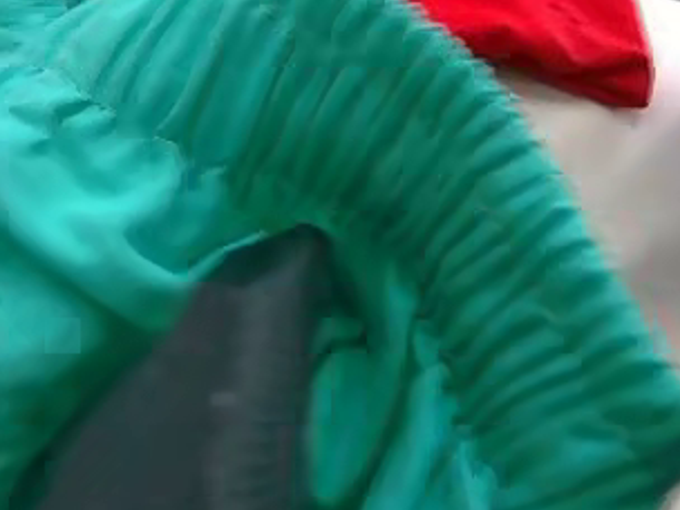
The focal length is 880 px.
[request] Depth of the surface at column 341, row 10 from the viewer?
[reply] 10.0 centimetres.
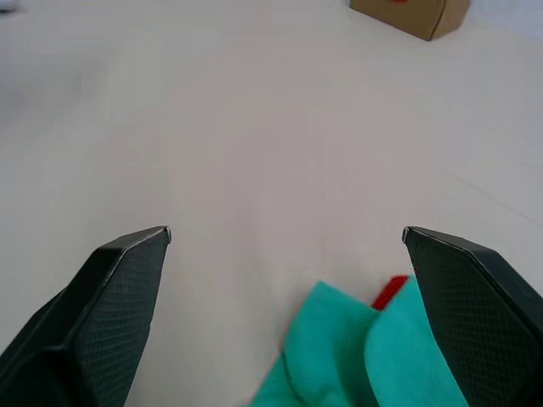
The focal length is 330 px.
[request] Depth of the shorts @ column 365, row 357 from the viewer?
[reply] 14.3 centimetres.
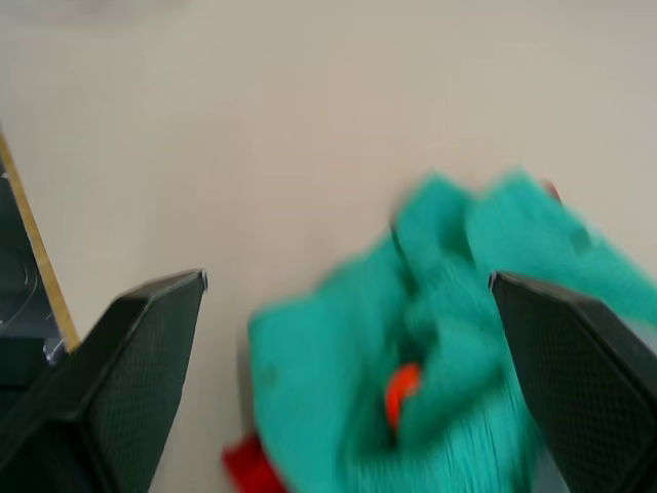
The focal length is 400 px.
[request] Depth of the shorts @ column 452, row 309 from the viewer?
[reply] 16.7 centimetres.
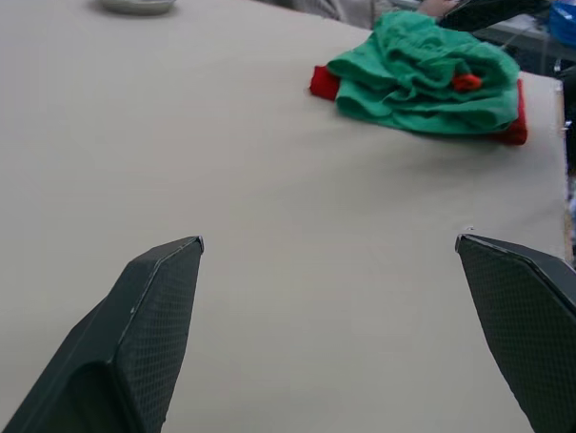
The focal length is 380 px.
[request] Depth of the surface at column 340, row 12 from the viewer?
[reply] 89.4 centimetres.
